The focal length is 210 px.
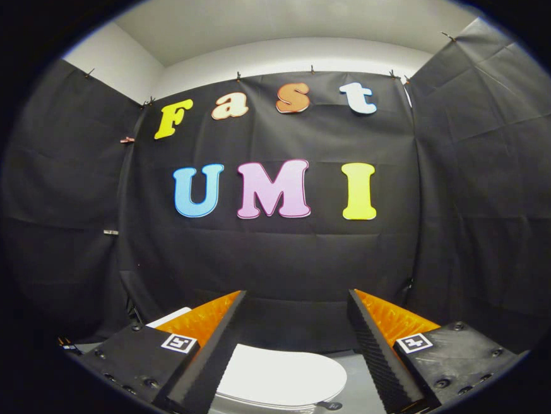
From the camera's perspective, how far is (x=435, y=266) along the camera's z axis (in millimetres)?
683

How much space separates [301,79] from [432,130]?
858mm

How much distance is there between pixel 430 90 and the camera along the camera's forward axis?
0.691m

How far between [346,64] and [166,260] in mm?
1883

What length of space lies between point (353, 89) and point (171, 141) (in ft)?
3.868

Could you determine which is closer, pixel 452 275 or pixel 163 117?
pixel 452 275

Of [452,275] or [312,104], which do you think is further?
[312,104]

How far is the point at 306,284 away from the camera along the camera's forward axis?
880 millimetres

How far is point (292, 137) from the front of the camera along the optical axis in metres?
1.001

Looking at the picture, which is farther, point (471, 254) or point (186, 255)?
point (186, 255)

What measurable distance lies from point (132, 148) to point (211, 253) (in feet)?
3.663

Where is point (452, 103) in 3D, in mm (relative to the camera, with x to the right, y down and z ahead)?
(793, -573, 563)

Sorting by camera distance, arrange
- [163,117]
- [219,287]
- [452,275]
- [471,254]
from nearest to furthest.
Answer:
[471,254], [452,275], [219,287], [163,117]

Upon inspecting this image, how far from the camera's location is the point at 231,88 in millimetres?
1164

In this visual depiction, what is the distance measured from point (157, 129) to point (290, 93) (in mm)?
955

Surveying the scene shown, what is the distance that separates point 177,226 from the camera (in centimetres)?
104.9

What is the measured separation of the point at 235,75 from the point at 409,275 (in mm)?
1842

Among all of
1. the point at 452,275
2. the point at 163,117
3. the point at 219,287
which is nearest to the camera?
the point at 452,275

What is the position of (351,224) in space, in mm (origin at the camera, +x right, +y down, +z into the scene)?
(337, 87, 878)

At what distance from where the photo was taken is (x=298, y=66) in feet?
3.723

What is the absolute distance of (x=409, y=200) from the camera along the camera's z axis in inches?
33.00

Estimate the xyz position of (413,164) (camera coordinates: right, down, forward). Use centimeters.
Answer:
(68.6, -25.8, 85.7)

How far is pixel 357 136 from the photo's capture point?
3.074 ft
